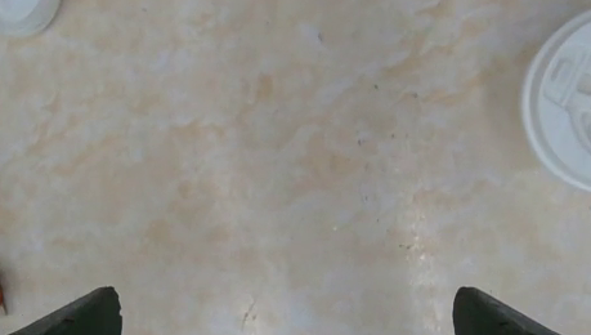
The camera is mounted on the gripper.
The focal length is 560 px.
### Is point column 21, row 28 nearer to the camera than point column 301, row 17, or the other way round?
Point column 301, row 17

### For this image, determine the depth of point column 353, row 159. I need it in cm. Round it.
42 cm

### Depth to point column 363, row 144, please. I need it in cm. Round it.
41 cm

### how far away is point column 295, row 30 from the camera in this shot
I need it in cm. Round it.
43 cm

### Work out how far point column 518, row 19 is from the camera's viewpoint. I need it in cm. Round it.
37 cm

### What distance is point column 242, row 322 from the camera at? I need it in cm. Round it.
46 cm

### If I drew a straight line from point column 301, row 17 to point column 242, row 322, how long would it be? I need it in cm. Round it.
25 cm

